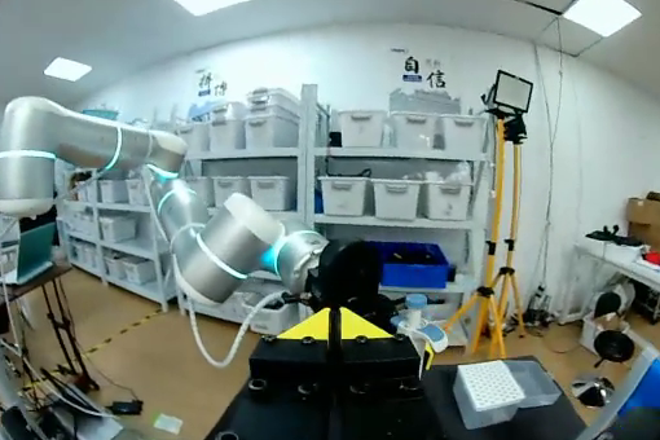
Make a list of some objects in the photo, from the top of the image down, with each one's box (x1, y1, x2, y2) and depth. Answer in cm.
white storage bin: [245, 106, 299, 149], 171.9 cm
white storage bin: [339, 110, 387, 148], 159.3 cm
white storage bin: [391, 111, 440, 149], 158.0 cm
white storage bin: [436, 115, 487, 157], 150.6 cm
yellow tripod: [444, 118, 525, 358], 160.2 cm
white storage bin: [318, 176, 369, 216], 162.7 cm
white storage bin: [248, 176, 295, 211], 179.2 cm
white storage bin: [212, 176, 250, 207], 188.1 cm
white storage bin: [185, 176, 214, 207], 189.9 cm
white storage bin: [371, 179, 422, 220], 154.5 cm
white storage bin: [127, 179, 149, 206], 202.7 cm
white storage bin: [98, 180, 128, 203], 217.6 cm
white storage bin: [423, 182, 472, 221], 152.0 cm
white storage bin: [98, 216, 136, 242], 217.7 cm
blue plastic bin: [371, 242, 449, 289], 155.6 cm
white storage bin: [120, 256, 155, 285], 218.4 cm
white storage bin: [453, 360, 525, 430], 34.3 cm

